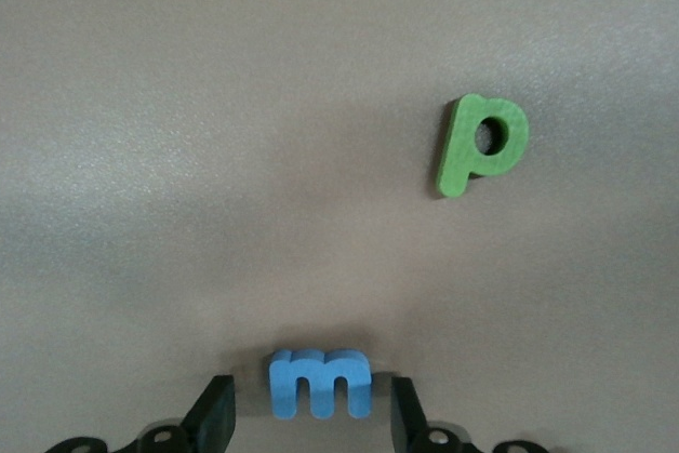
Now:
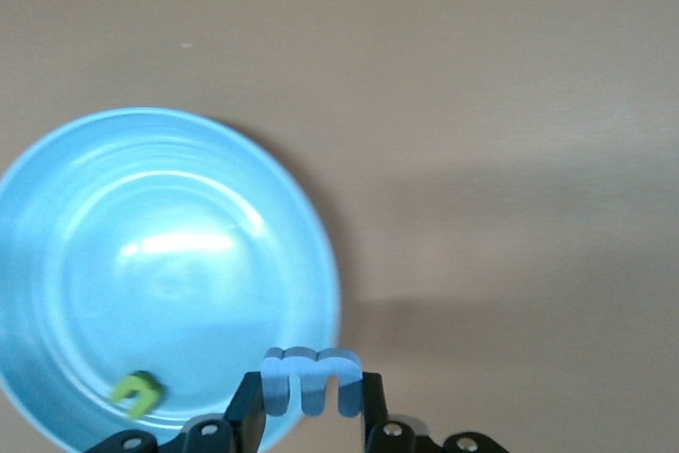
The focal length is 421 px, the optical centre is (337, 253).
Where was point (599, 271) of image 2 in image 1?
[200, 74]
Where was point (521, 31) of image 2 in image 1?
out of view
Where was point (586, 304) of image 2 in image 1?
[190, 133]
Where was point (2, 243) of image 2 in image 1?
out of view
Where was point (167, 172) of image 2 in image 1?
out of view
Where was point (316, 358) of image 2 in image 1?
moved
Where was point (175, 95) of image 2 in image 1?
out of view
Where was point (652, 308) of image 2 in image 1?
[298, 132]
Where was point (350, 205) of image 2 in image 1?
out of view
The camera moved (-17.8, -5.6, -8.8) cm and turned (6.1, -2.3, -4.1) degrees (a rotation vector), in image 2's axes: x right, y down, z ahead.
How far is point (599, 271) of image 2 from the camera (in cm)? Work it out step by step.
Same point in image 1: (200, 74)
Lens distortion: small
Corrected for the turn = (200, 74) rotated by (-6.1, 2.3, 4.1) degrees = (234, 118)
Shift in x = 234 - 599 = -365 px
Pixels from centre = 234 - 337 = -103 px
Depth = (focal length · move right - pixels from centre · move ahead) / shift = (421 · (-17.8) - (-103) · (-8.8)) / (-365) = (-7493.8 - 906.4) / (-365) = -8400.2 / (-365) = 23.0 cm
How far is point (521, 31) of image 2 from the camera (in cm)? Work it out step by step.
Same point in image 1: out of view, so can't triangulate
Depth ≈ 21.7 cm
